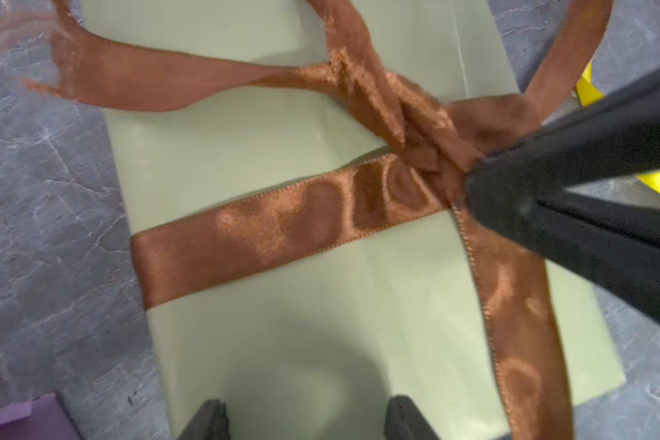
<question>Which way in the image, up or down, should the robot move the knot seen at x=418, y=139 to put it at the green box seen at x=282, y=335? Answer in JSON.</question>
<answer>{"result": "down"}</answer>
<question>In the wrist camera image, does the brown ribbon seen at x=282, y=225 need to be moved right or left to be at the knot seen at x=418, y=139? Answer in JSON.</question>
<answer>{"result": "right"}</answer>
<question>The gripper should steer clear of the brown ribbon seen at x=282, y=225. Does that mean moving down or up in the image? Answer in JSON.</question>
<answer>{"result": "down"}</answer>
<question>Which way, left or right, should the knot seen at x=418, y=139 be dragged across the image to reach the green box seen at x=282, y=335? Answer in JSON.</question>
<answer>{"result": "left"}</answer>
